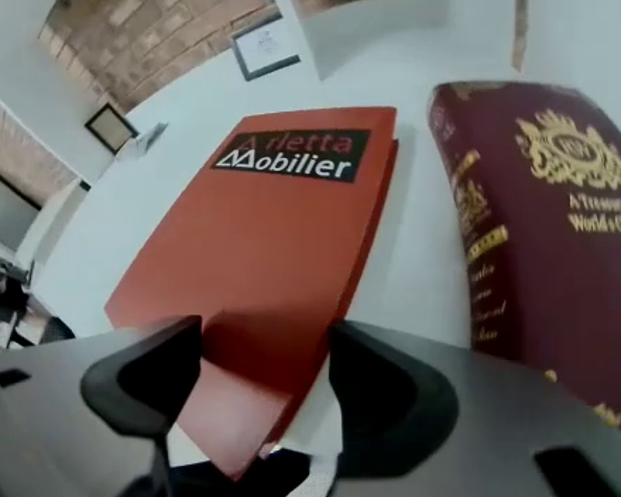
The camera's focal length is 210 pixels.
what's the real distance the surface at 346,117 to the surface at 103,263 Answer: 37.8 cm
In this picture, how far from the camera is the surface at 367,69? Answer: 24.4 cm
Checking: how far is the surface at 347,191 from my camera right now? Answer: 12.5 cm
